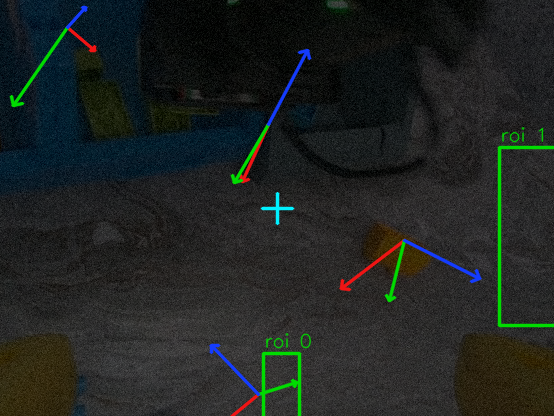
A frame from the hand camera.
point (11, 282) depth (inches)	13.2
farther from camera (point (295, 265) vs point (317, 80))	point (295, 265)
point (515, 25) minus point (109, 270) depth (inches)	16.5
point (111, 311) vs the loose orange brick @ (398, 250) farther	loose orange brick @ (398, 250)
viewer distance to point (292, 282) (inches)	17.0
